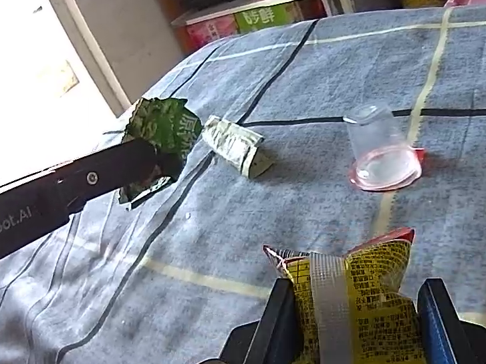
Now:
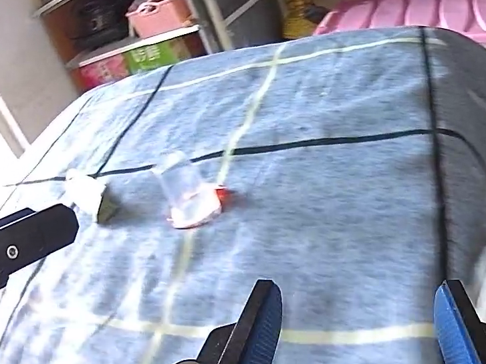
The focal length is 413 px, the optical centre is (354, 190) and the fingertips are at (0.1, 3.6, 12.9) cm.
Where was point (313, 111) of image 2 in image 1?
out of view
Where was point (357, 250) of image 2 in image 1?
out of view
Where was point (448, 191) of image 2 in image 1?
out of view
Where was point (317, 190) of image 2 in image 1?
out of view
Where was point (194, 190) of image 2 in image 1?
[381, 149]
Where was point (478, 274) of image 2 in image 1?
out of view
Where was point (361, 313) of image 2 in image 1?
out of view
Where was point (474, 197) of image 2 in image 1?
out of view
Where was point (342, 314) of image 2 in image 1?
out of view
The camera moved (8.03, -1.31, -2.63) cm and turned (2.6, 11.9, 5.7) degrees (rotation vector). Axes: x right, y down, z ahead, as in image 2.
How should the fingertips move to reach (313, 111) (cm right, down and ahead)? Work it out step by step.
Same point in image 1: out of view, so can't triangulate
Estimated depth ≈ 34.0 cm
Right of the camera ≈ -3.5 cm
Down from the camera ≈ -6.6 cm
From the fingertips = (right, down, depth) − fingertips = (-3.5, -6.6, 34.0) − (0.1, 3.6, 12.9) = (-3.6, -10.2, 21.1) cm
Is that point where the fingertips would close? no
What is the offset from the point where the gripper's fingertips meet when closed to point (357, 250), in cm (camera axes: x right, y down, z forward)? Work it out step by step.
Same point in image 1: out of view, so can't triangulate
Estimated depth ≈ 22.2 cm
Right of the camera = (x − centre x) × depth ÷ focal length = (357 − 354) × 22.2 ÷ 413 = 0.2 cm
Down from the camera = (y − centre y) × depth ÷ focal length = (250 − 190) × 22.2 ÷ 413 = 3.2 cm
From the fingertips = (right, down, depth) − fingertips = (0.2, 3.2, 22.2) − (0.1, 3.6, 12.9) = (0.1, -0.4, 9.3) cm
Is that point where the fingertips would close? no
